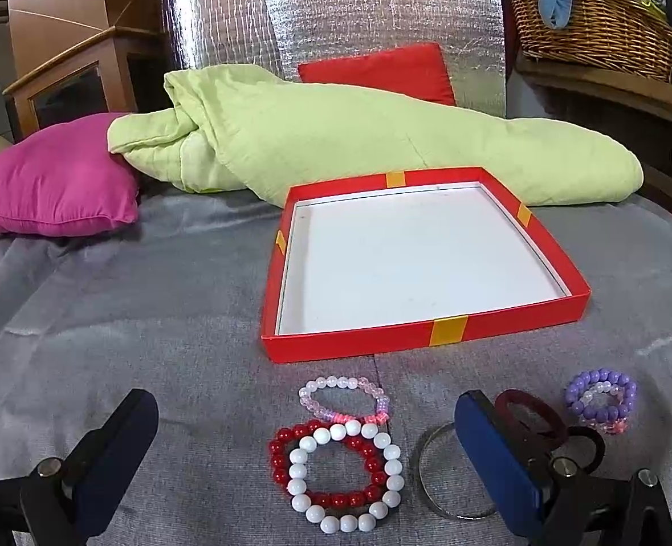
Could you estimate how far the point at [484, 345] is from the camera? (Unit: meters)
approximately 0.242 m
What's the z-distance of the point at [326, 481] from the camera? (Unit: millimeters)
approximately 169 mm
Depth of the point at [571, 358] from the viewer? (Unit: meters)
approximately 0.218 m
